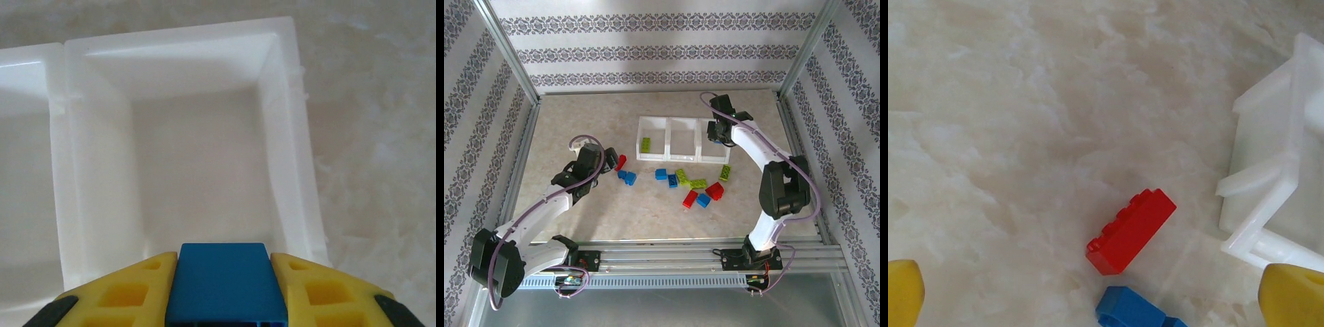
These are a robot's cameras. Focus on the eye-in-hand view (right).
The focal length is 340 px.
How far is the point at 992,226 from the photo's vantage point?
0.734 ft

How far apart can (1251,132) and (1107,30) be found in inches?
6.26

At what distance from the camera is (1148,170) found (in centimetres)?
28.0

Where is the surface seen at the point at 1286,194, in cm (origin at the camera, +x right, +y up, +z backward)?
(11.5, -1.9, -22.1)

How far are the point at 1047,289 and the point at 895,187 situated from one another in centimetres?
11.9

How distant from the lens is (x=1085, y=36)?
30.4 cm

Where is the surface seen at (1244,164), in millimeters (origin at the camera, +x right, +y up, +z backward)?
(114, -1, -285)

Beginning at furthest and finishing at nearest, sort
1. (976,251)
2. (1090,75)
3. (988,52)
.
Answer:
(1090,75)
(988,52)
(976,251)

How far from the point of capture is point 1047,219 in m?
0.238

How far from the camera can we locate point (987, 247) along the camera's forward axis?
0.218 metres

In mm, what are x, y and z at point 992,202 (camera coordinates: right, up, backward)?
(-78, -26, -229)

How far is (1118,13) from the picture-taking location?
327mm

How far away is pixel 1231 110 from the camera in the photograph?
1.095 ft

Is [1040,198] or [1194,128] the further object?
[1194,128]

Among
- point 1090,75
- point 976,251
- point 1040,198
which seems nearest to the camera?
point 976,251

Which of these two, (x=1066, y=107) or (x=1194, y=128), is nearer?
(x=1066, y=107)

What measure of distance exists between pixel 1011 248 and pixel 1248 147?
0.680 feet

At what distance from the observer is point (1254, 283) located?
0.278m

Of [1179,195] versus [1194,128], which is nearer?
[1179,195]

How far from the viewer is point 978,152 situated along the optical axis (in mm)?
237

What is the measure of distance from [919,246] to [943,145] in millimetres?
69

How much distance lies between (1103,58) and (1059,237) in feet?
0.534

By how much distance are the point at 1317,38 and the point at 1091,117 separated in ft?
1.088
